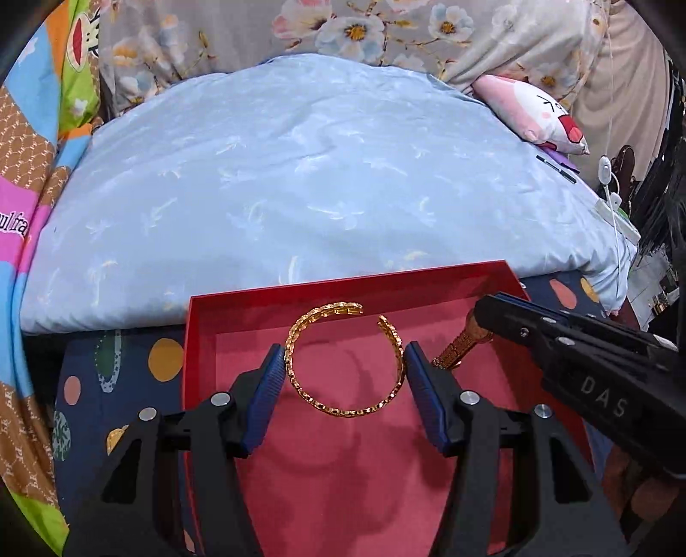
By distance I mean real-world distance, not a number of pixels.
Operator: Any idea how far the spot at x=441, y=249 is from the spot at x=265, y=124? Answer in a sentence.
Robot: The straight-line distance between the spot at x=441, y=249 and the spot at x=265, y=124 is 32.2 cm.
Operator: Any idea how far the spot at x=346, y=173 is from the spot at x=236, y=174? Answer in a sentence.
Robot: The straight-line distance between the spot at x=346, y=173 and the spot at x=236, y=174 is 11.9 cm.
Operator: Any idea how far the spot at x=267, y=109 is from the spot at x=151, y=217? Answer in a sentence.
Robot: The straight-line distance between the spot at x=267, y=109 and the spot at x=151, y=217 is 32.2 cm.
